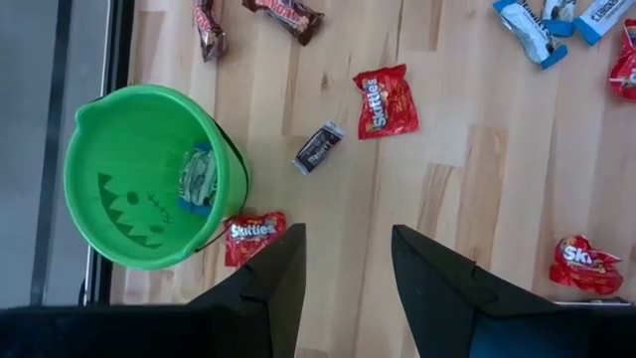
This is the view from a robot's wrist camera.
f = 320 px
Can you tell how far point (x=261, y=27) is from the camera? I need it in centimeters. 40.5
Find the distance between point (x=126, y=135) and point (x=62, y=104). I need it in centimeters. 151.1
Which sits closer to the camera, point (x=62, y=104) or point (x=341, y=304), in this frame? point (x=341, y=304)
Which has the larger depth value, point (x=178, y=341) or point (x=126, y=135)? point (x=126, y=135)
